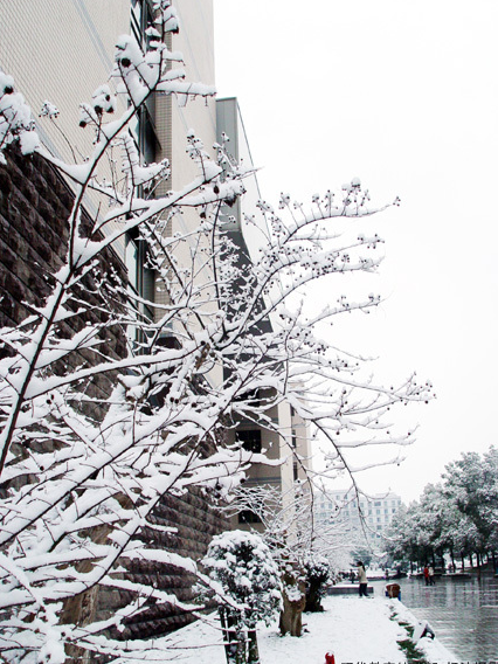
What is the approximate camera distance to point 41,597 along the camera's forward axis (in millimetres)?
2186

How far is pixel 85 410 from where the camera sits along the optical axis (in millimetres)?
7566

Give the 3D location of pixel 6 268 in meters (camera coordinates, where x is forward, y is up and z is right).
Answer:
(5.36, 0.58, -2.19)

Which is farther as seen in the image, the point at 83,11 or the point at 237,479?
the point at 83,11

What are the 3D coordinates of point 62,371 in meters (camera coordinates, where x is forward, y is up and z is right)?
(6.44, -0.43, -2.02)

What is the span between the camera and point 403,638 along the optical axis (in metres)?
11.5

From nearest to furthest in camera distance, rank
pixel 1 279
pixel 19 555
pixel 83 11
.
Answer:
pixel 19 555, pixel 1 279, pixel 83 11

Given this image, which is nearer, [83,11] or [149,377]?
[149,377]

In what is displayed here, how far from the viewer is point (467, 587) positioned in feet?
112

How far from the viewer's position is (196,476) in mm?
2845

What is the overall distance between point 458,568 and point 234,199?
80897 mm

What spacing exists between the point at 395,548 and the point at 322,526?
6772 centimetres

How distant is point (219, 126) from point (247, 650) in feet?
53.7

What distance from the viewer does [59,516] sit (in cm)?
316

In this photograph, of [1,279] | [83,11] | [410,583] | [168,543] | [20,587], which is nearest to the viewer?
[20,587]

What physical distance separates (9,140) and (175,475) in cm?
161

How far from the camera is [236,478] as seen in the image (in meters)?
3.10

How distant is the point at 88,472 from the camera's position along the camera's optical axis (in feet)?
7.60

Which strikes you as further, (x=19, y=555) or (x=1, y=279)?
(x=1, y=279)

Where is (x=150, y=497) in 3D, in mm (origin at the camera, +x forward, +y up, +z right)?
(2751, -768, -459)

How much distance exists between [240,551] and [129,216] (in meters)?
6.69

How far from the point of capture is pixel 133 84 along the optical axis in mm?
1939

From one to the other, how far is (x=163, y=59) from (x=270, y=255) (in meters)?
2.92
